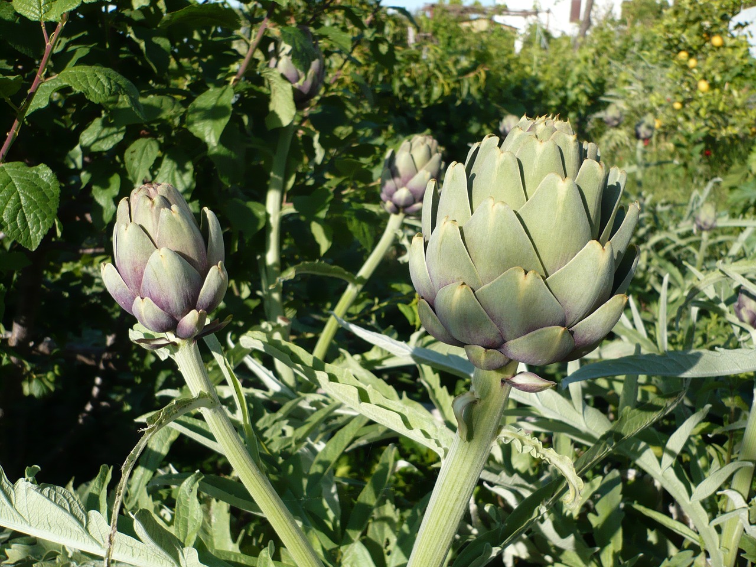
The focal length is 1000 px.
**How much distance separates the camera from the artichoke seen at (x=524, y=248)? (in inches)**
16.9 inches

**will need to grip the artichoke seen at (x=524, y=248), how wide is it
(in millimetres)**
111 millimetres

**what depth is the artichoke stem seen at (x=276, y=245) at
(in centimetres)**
85.2 centimetres

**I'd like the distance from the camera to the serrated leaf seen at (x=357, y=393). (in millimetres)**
501 millimetres

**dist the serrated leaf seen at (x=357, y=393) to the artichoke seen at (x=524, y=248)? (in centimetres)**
12.4 centimetres

